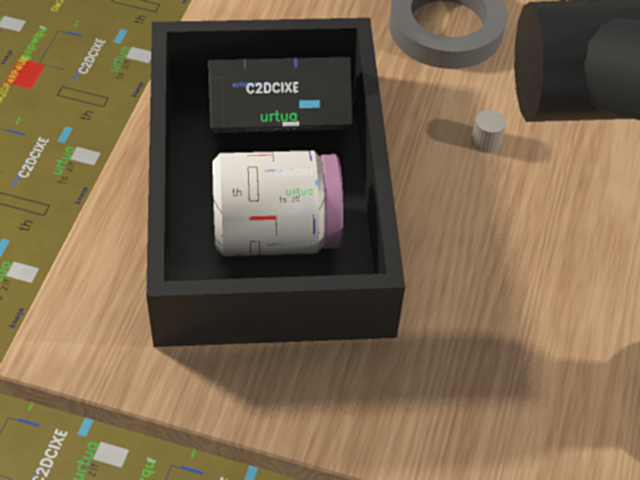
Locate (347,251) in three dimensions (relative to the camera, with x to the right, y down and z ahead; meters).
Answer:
(0.024, 0.010, 1.057)

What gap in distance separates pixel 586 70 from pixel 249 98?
309 mm

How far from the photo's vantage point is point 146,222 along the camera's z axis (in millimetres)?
1072

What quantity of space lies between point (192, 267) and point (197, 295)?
10.4cm

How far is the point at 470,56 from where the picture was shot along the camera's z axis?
118.6cm

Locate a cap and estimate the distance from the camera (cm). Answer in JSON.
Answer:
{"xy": [488, 131], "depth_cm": 111.1}

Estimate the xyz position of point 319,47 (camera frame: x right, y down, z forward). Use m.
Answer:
(0.000, -0.179, 1.135)

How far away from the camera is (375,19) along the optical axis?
1233mm

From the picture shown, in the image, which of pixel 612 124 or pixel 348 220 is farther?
pixel 612 124

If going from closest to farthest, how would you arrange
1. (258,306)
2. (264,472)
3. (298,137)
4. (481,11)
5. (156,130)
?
(258,306) < (156,130) < (298,137) < (481,11) < (264,472)

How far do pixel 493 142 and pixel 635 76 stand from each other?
0.975ft

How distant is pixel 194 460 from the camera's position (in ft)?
6.434

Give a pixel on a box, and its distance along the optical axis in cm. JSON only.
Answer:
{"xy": [280, 94], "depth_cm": 105.7}

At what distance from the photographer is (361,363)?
995 millimetres

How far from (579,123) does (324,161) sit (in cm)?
28.8

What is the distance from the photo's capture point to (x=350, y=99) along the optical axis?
1062 millimetres

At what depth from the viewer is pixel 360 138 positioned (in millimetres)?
1120

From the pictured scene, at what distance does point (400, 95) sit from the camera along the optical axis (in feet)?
3.847

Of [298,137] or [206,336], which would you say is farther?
[298,137]
